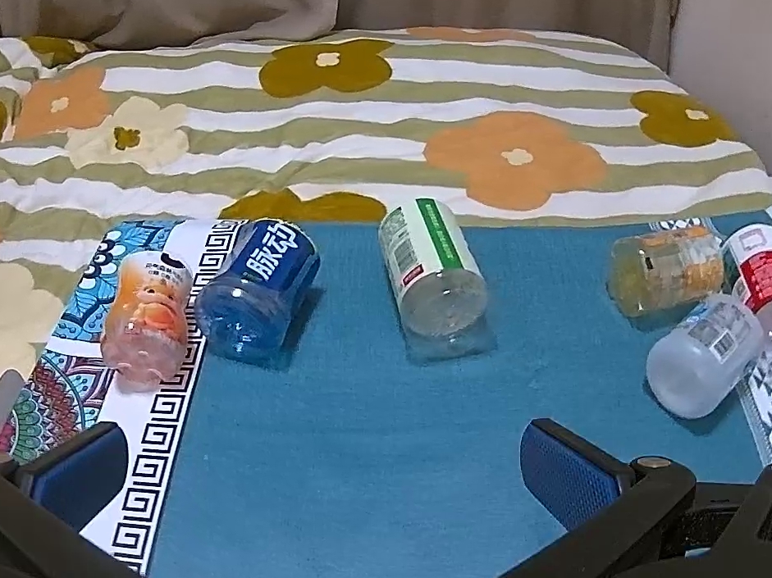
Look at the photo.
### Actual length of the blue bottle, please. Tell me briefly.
Measured end to end, the blue bottle is approximately 10.2cm.

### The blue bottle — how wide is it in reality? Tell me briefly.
The width across the blue bottle works out to 5.6cm.

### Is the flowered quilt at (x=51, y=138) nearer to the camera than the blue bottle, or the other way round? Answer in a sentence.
Between the blue bottle and the flowered quilt, the one more in the foreground is the blue bottle.

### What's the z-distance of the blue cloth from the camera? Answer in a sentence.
The z-distance from the camera to the blue cloth is 35.3cm.

